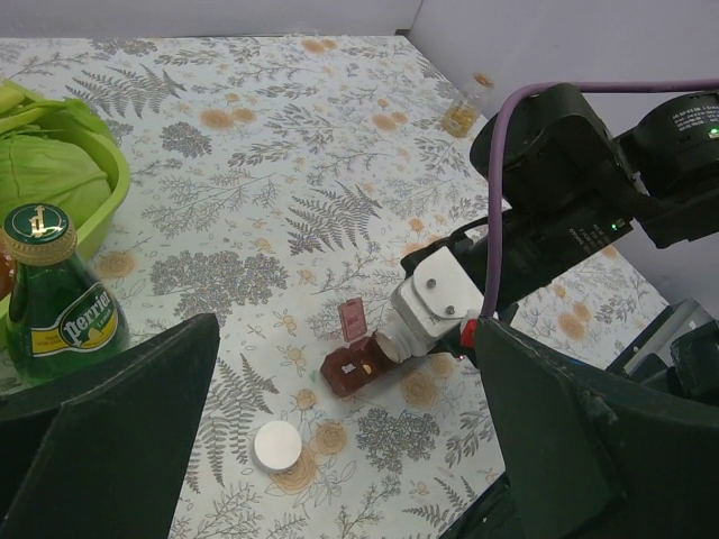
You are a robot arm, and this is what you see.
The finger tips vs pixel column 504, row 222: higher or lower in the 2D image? In the 2D image, the finger tips appear lower than pixel column 504, row 222.
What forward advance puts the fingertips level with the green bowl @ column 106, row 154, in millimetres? About 236 mm, forward only.
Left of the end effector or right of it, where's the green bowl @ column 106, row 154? Going by the photo, left.
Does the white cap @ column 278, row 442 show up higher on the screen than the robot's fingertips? No.
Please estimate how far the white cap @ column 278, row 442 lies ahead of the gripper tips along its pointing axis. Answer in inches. Approximately 1.5 in.
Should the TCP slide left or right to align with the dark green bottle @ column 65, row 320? Left, that's it.
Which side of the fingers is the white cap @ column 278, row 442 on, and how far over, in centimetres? It comes to 5.7 cm left.
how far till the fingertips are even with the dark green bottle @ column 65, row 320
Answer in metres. 0.049 m forward.
